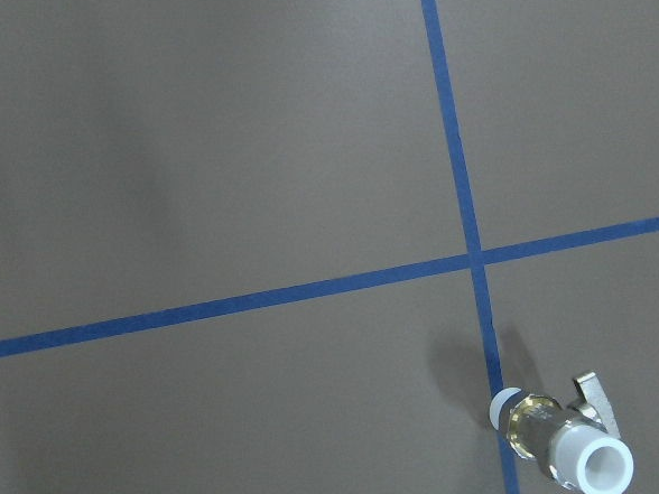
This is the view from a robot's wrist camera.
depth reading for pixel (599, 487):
272 mm
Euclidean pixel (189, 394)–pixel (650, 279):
331 mm
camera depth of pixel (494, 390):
361 mm
